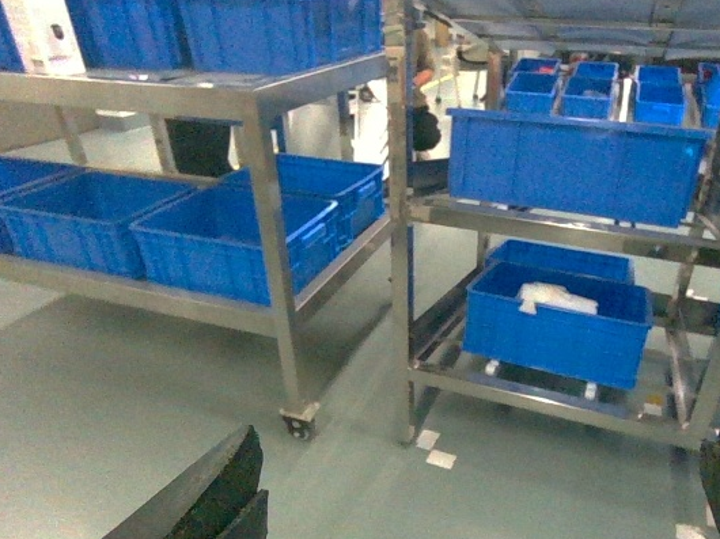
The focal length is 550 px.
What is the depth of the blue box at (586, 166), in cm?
101.8
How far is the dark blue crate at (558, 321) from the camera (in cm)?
122.9
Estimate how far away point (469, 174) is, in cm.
110.1
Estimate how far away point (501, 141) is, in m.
1.054
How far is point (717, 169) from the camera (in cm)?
148.9
